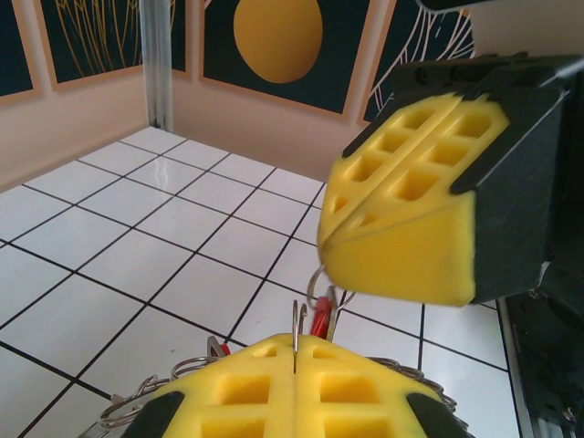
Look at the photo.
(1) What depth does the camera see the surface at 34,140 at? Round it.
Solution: 0.58 m
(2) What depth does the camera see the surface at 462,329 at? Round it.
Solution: 0.44 m
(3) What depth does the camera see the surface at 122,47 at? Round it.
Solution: 0.69 m
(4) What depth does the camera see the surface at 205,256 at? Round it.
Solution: 0.47 m
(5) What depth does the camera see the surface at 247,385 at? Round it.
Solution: 0.07 m
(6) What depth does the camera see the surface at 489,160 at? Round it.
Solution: 0.08 m
